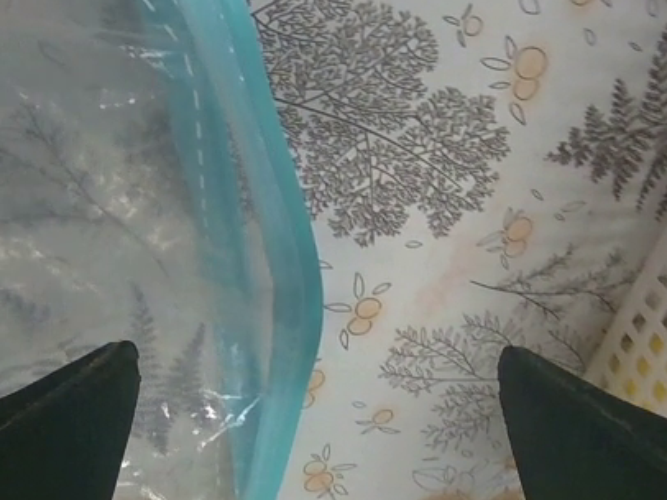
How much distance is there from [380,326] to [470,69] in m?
0.095

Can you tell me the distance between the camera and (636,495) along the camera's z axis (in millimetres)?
83

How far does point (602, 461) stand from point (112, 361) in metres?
0.094

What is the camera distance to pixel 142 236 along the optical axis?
0.622 feet

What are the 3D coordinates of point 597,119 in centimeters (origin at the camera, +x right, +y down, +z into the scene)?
(8.8, -4.3, 21.7)

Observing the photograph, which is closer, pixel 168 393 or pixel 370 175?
pixel 370 175

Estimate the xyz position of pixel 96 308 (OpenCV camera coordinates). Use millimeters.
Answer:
(-74, 18, 197)

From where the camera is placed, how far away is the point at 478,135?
0.678 ft

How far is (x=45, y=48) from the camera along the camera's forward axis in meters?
0.157

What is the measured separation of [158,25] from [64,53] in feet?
0.078

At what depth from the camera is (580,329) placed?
272mm

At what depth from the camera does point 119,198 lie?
0.595ft

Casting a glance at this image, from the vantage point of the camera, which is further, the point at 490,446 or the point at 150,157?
the point at 490,446

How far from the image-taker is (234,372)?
22.7 centimetres

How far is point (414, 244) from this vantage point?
222 mm

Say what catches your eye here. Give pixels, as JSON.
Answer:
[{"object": "zipper", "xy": [240, 211]}]

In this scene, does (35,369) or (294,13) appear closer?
(294,13)

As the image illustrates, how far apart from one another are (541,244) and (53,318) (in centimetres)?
17.0
